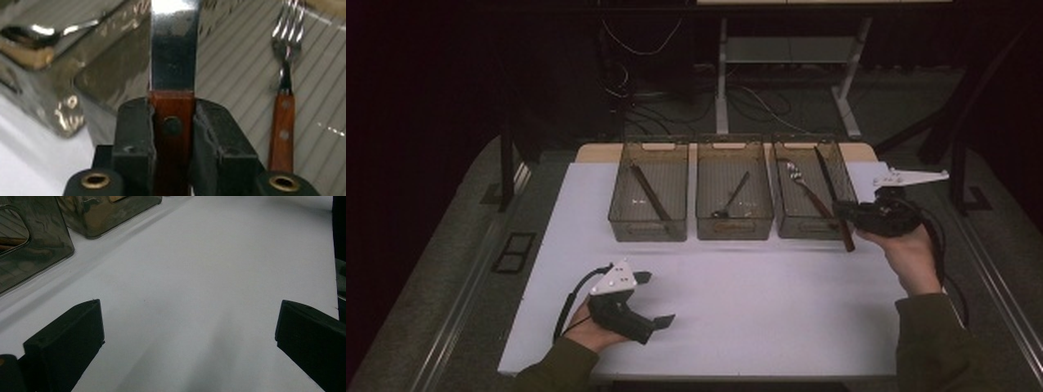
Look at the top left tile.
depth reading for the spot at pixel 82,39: 8.2 inches.
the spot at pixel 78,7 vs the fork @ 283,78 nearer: The fork @ 283,78.
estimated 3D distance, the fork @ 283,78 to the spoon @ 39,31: 8.7 inches.
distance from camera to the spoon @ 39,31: 12.5 inches.
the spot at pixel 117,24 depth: 9.0 inches.
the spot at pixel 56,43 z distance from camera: 12.3 inches.
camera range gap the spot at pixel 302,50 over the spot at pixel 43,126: 2.0 inches.
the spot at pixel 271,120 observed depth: 10.4 inches.
